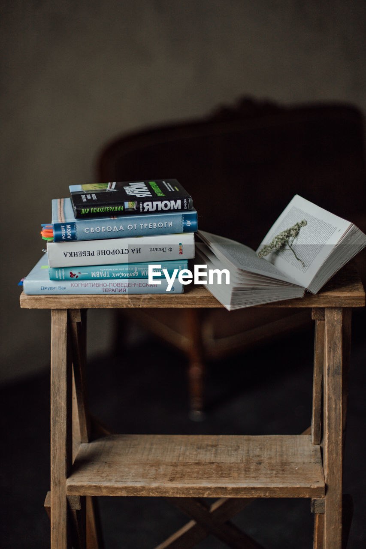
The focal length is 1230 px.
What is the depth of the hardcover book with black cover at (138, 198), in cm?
187.0
